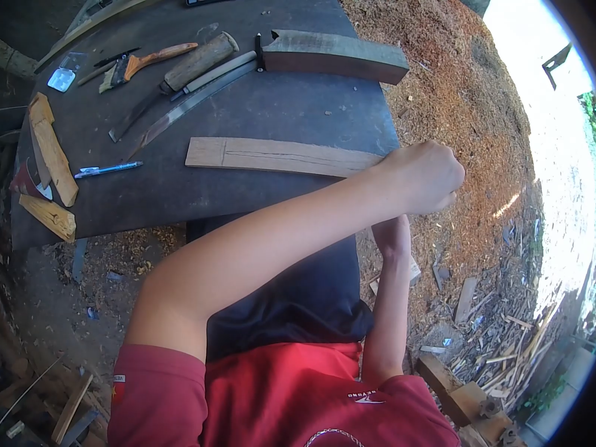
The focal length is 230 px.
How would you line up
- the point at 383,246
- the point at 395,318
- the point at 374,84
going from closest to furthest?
the point at 374,84 < the point at 395,318 < the point at 383,246

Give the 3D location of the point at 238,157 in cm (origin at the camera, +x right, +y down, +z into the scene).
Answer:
(-6.3, -7.1, 23.4)

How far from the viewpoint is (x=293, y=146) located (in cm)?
24.1

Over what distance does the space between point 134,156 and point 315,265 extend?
0.32 m

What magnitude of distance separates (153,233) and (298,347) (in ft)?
2.89

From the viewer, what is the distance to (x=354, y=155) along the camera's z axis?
245mm

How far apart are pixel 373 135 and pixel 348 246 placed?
202mm

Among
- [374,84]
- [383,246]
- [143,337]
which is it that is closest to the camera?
[143,337]

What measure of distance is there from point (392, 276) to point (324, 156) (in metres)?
0.29

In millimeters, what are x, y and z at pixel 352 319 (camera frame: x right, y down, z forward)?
(103, 175, 390)

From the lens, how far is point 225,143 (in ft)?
0.77

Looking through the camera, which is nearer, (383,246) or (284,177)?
(284,177)

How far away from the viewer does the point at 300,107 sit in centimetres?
25.3

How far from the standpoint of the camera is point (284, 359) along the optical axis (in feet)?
0.97

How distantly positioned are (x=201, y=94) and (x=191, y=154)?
0.295 ft

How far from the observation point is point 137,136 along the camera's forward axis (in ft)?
0.76

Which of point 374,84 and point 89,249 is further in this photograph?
point 89,249

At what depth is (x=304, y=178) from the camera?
0.831 ft

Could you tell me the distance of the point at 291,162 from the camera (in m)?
0.24

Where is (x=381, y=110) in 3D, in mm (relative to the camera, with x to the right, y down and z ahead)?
(114, -148, 263)

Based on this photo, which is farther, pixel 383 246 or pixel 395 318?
pixel 383 246

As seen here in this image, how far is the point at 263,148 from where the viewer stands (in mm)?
238

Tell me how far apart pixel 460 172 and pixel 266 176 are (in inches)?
8.50
